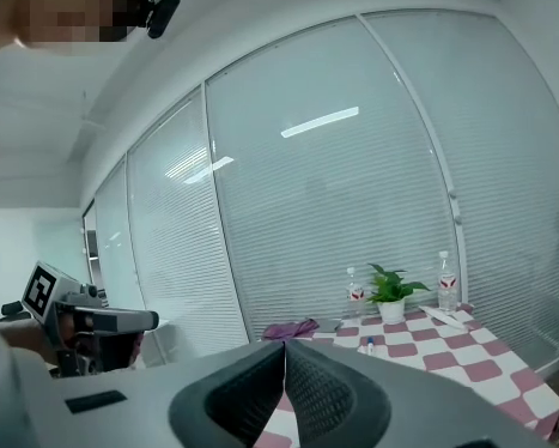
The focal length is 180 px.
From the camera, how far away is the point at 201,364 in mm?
60

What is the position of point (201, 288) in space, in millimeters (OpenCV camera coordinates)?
(-495, 393, 1042)

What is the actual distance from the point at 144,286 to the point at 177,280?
0.54 meters

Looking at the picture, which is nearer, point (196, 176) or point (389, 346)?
point (389, 346)

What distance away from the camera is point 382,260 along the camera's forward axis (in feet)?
2.25

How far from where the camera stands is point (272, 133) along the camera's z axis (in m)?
0.91

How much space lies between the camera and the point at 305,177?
83.5 cm

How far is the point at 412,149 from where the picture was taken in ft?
2.15

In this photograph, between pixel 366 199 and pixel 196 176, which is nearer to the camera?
pixel 366 199

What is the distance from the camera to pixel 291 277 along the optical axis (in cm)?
84.4

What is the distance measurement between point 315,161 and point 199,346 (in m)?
1.41

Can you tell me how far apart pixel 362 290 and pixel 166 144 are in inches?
63.34

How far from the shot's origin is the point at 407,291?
1.753 ft

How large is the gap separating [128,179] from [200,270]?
4.282 feet

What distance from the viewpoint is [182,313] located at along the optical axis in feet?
3.69

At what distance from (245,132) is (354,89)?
1.991 ft

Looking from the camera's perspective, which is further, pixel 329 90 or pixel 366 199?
pixel 329 90

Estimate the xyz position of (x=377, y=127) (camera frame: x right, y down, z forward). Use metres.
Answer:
(0.431, -0.445, 0.716)

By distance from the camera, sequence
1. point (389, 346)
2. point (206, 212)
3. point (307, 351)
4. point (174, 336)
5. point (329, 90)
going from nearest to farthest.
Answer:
point (307, 351) < point (389, 346) < point (329, 90) < point (206, 212) < point (174, 336)

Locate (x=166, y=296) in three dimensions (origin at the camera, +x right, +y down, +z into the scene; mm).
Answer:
(-873, 532, 1192)

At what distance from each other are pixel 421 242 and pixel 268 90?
3.618 feet

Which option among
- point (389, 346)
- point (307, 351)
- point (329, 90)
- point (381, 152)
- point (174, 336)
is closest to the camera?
point (307, 351)

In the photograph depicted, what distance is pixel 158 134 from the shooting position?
4.331 feet
